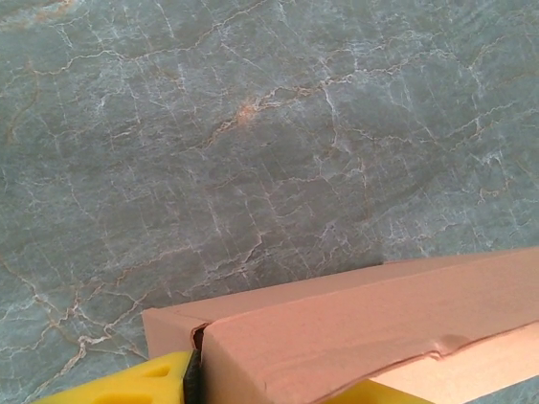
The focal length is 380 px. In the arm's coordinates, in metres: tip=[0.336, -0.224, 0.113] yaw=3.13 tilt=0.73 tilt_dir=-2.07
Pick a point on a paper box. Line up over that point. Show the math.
Paper box: pixel (441, 329)
Going straight down, the gripper lands at: (155, 334)
Error right in the image ≈ 0.039 m
Error up in the image ≈ 0.010 m
Image right, in the arm's axes = (cos(yaw), sin(yaw)) = (cos(3.13), sin(3.13)) = (-1.000, 0.012)
Image up, in the arm's axes = (-sin(yaw), cos(yaw)) = (-0.012, -1.000)
Move = error right * image right + error up * image up = 0.039 * (-1.000, 0.012) + 0.010 * (-0.012, -1.000) = (-0.039, -0.010) m
New position = tip + move = (0.336, -0.224) + (-0.039, -0.010) = (0.297, -0.234) m
Length of the move = sqrt((-0.039)^2 + (-0.010)^2) = 0.040 m
Lined up before moving (within 0.02 m)? 0.040 >= 0.02, so no
